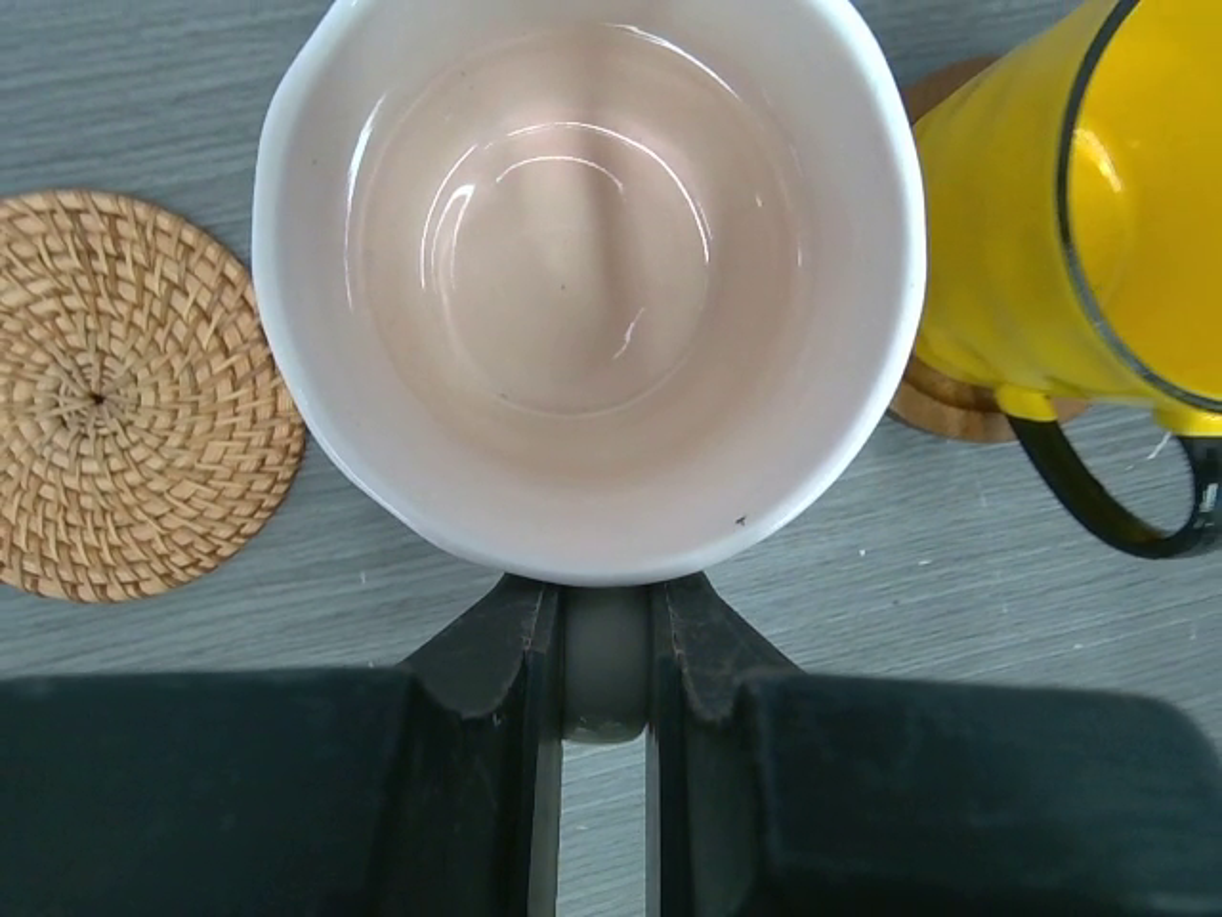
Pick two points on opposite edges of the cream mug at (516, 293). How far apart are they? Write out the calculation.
Real span ~ 8.4 cm
Edge pixels: (258, 293), (923, 293)
Span in pixels = 923 - 258 = 665 px
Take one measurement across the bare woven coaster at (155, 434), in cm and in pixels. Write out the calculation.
Real span ~ 10.2 cm
Edge pixels: (151, 207), (151, 593)
Span in pixels = 593 - 207 = 386 px
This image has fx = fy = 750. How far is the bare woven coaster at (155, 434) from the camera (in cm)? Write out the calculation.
Depth = focal length * real span / span in pixels = 750 * 10.2 / 386 = 19.8 cm
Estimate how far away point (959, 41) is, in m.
0.216
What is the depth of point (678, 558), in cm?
10.4
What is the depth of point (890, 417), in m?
0.227
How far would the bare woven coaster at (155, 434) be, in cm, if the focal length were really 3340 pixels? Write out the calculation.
Depth = focal length * real span / span in pixels = 3340 * 10.2 / 386 = 88.3 cm
